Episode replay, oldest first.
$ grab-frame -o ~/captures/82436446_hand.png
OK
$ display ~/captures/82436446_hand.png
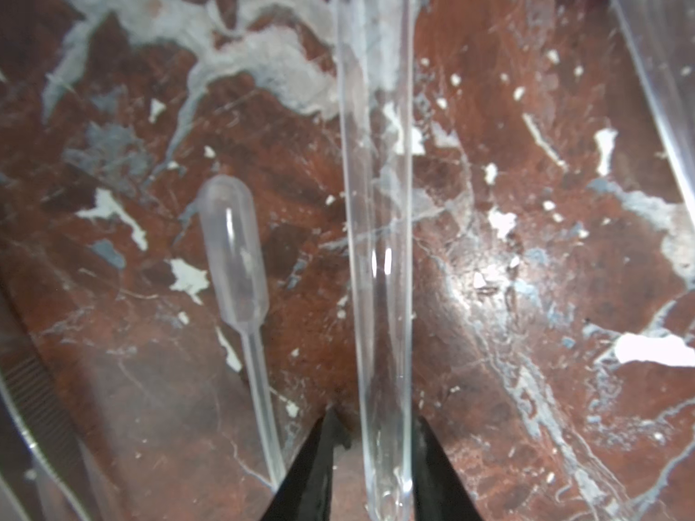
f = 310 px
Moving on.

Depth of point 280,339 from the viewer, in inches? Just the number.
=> 3.5
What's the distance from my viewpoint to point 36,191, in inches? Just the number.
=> 3.2
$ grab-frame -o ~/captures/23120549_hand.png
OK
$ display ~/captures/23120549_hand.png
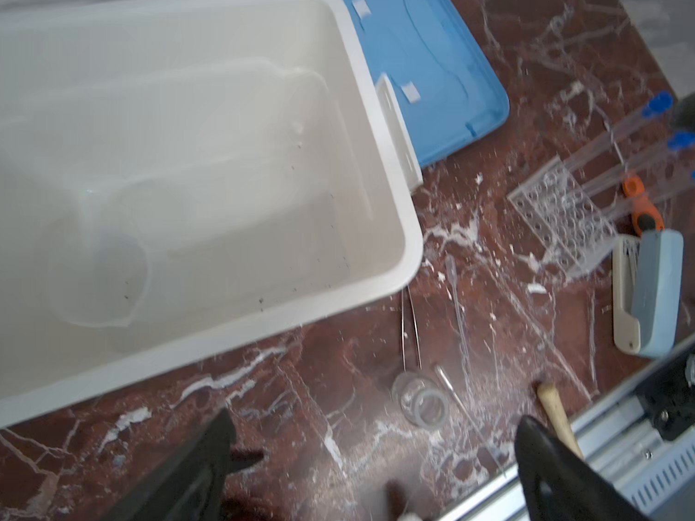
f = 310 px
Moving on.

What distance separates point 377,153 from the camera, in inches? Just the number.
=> 9.0
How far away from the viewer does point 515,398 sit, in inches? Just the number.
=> 14.5
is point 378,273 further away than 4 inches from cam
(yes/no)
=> Yes.
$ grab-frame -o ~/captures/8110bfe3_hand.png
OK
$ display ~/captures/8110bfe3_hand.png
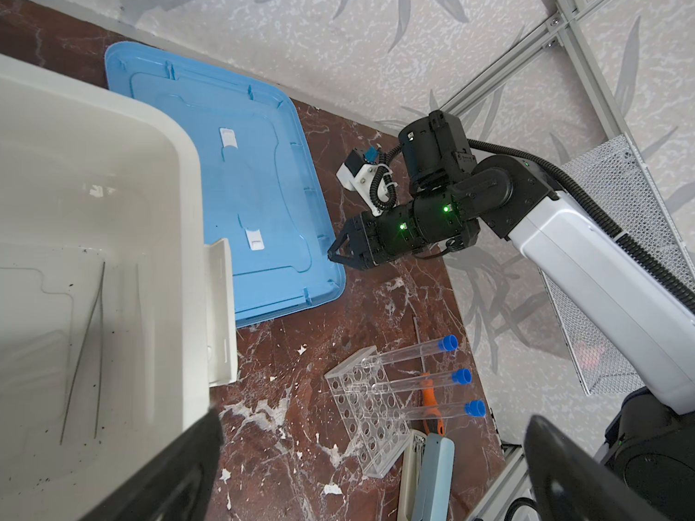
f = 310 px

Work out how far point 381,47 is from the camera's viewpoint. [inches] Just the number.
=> 21.8
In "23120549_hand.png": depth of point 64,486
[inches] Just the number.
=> 12.7
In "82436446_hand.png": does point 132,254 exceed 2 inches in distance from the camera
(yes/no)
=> Yes.
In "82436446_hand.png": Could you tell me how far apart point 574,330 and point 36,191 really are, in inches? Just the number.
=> 5.7
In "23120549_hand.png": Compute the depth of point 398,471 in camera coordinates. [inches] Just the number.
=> 13.6
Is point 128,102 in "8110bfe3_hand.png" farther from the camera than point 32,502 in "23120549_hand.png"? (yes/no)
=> No.
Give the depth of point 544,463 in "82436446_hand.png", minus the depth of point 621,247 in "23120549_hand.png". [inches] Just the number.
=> -12.1
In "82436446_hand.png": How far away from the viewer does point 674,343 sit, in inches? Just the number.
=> 3.2
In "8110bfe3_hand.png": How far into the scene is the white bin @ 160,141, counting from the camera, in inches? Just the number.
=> 8.2
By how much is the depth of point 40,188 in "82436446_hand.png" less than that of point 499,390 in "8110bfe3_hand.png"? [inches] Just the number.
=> 24.0
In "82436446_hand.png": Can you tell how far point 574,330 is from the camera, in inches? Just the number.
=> 3.3
